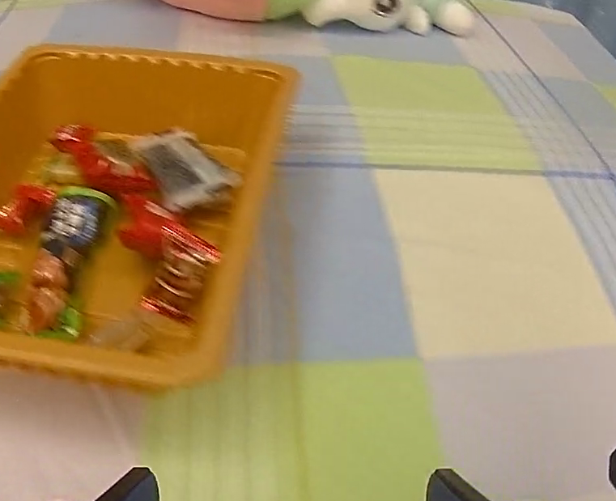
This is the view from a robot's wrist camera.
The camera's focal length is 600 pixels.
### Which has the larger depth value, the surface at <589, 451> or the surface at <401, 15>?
surface at <401, 15>

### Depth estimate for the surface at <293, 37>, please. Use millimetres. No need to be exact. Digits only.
600

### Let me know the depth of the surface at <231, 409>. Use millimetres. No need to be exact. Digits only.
298

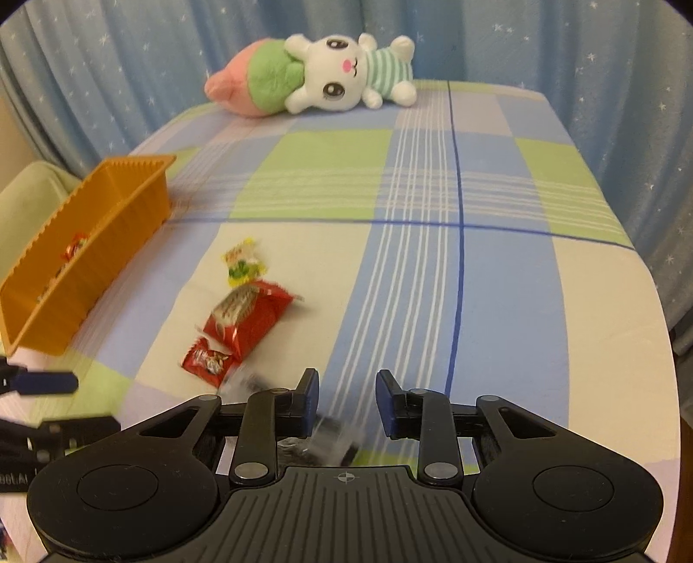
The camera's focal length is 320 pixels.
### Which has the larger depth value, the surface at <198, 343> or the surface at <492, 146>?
surface at <492, 146>

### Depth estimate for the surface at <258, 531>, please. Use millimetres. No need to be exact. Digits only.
41

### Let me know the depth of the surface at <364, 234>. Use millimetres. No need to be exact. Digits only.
252

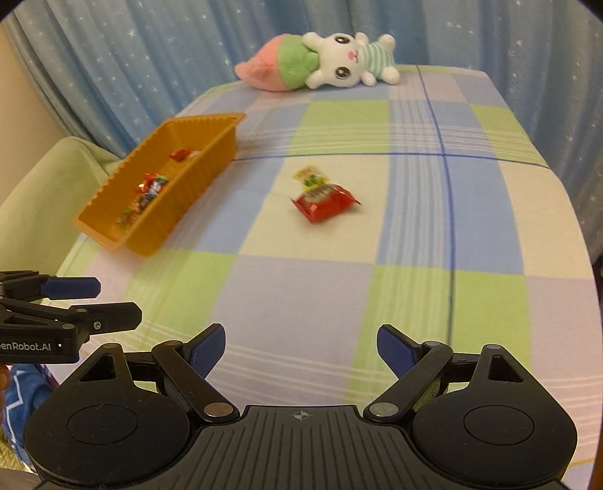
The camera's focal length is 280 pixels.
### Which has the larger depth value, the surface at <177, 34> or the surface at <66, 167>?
surface at <66, 167>

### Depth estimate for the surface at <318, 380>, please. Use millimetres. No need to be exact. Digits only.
206

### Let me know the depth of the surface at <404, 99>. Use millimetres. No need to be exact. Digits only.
417

